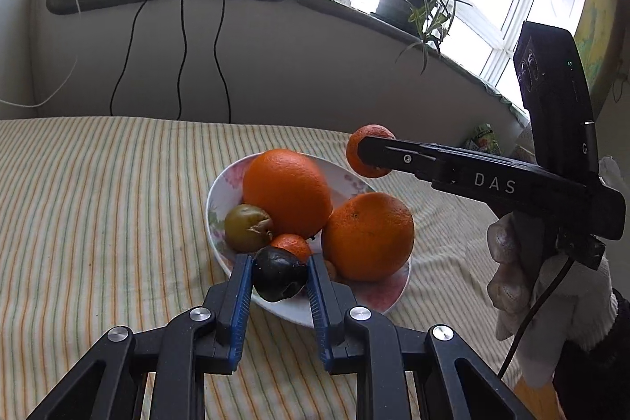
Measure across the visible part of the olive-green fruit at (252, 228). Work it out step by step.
True size ~ 3.2 cm
Opposite edges: (223, 228), (271, 228)
Apparent size = 271 - 223 = 48 px
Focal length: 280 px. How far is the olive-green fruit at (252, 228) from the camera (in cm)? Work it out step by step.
Depth = focal length * true size / apparent size = 280 * 3.2 / 48 = 18.7 cm
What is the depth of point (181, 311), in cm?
16.2
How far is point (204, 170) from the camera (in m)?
0.272
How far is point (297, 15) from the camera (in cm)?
40.9
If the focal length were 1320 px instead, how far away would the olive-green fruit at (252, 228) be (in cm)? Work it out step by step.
Depth = focal length * true size / apparent size = 1320 * 3.2 / 48 = 88.0 cm
